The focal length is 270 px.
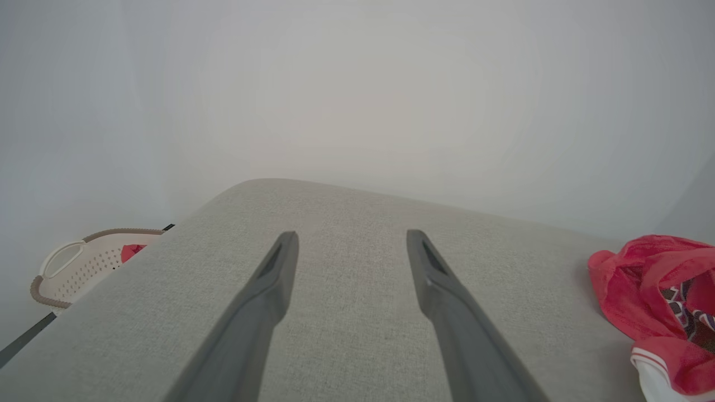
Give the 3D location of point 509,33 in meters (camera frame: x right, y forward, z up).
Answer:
(0.286, 0.503, 0.301)

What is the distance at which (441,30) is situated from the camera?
0.52 m

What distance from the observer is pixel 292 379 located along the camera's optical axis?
0.711 ft

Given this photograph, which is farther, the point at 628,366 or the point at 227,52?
the point at 227,52

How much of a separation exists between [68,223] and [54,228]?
0.104 feet

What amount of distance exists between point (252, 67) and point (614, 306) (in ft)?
2.38

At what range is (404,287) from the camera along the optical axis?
0.965 feet

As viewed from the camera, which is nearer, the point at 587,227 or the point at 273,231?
the point at 273,231

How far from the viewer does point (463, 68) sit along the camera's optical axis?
1.788 feet

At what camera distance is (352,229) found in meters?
0.38

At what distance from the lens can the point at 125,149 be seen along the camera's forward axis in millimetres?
685

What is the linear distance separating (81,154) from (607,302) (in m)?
0.94

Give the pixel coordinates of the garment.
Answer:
[654,290]

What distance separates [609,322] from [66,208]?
0.93 metres

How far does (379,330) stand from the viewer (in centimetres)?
25.2

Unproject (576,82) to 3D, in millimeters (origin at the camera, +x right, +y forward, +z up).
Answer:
(434, 526, 220)

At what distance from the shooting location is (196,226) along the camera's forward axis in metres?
0.37

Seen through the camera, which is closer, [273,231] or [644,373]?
[644,373]
